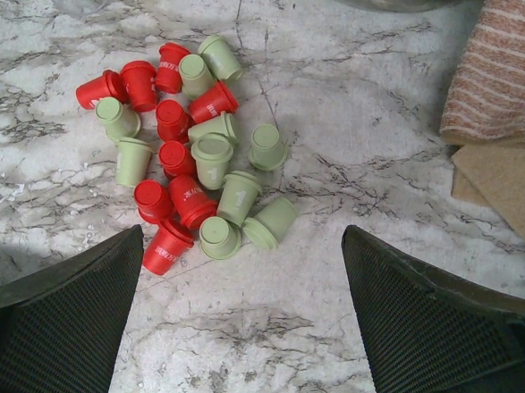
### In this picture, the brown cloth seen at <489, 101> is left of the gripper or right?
right

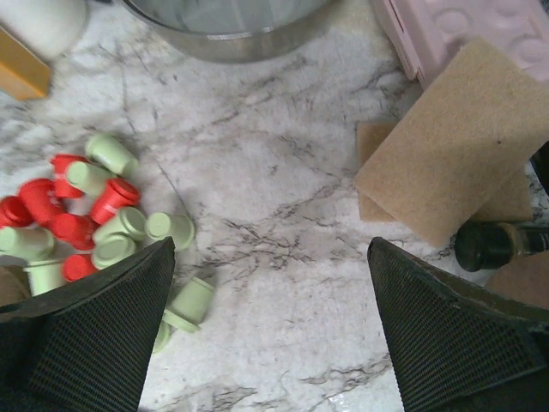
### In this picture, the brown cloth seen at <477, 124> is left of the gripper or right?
right

